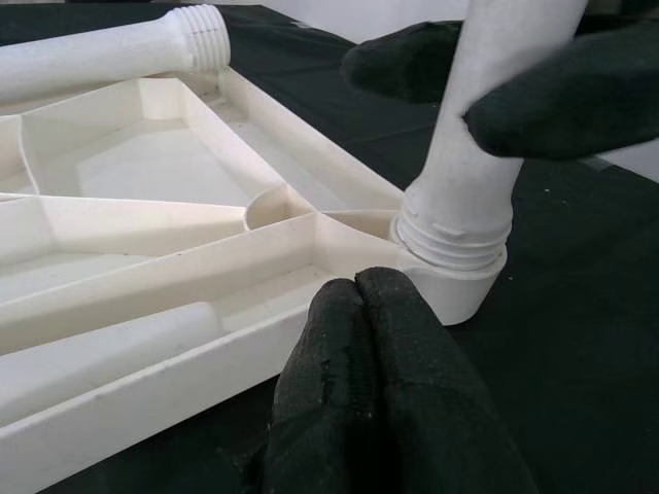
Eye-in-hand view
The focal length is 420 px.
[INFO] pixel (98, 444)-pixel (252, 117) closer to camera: pixel (98, 444)
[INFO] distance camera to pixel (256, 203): 19.8 cm
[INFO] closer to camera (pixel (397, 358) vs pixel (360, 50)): pixel (397, 358)
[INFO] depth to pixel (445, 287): 17.8 cm
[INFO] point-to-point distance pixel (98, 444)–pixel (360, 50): 16.3 cm
